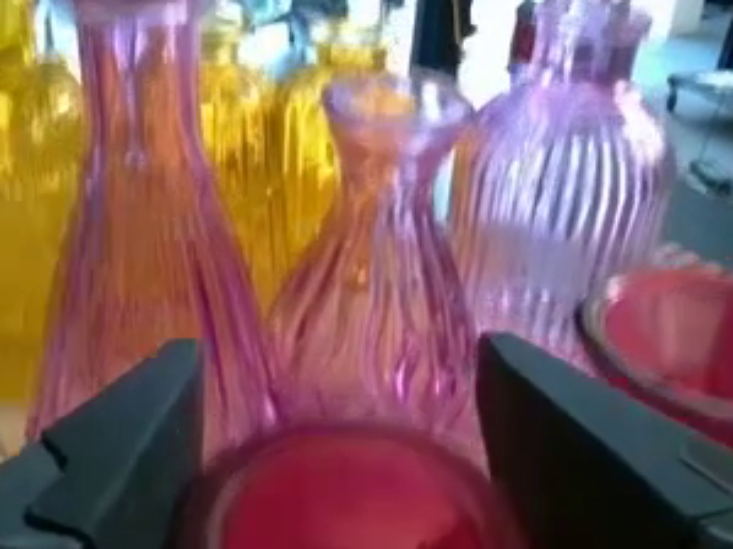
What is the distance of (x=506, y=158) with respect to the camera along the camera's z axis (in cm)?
22.2

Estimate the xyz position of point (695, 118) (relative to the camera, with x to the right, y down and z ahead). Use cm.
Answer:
(135.3, -65.3, 346.2)

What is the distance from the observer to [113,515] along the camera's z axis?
63 mm

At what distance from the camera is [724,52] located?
379.4 centimetres

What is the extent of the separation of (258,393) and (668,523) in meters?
0.131

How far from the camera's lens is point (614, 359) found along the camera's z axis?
128mm

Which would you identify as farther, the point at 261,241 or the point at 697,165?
the point at 697,165

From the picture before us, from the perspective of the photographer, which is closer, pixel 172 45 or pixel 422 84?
pixel 172 45

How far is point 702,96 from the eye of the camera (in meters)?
3.602

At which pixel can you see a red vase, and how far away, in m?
(346,540), 0.093 m

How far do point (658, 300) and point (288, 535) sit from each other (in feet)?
0.277

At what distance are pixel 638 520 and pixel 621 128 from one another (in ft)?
0.532

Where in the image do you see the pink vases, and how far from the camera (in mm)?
[403,280], 202 mm

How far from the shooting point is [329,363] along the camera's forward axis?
20.6 cm

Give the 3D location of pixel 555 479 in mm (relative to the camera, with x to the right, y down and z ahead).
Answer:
(19, 21, 87)

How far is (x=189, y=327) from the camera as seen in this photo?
0.172m

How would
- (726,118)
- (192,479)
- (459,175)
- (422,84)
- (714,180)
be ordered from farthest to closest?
1. (726,118)
2. (714,180)
3. (459,175)
4. (422,84)
5. (192,479)

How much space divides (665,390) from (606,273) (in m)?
0.105

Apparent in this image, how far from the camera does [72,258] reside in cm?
17.0
